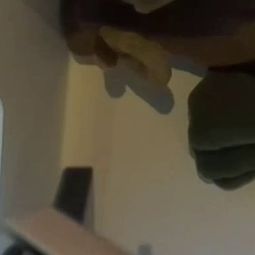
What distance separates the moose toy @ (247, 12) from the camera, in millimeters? about 340 mm
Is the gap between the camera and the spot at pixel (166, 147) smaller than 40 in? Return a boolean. true
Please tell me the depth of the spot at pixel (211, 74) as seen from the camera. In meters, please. about 0.407 m
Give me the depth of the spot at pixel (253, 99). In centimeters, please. about 39.0 cm
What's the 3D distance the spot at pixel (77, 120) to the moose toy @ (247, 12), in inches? about 7.1 in
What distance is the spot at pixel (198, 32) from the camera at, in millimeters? about 360 mm
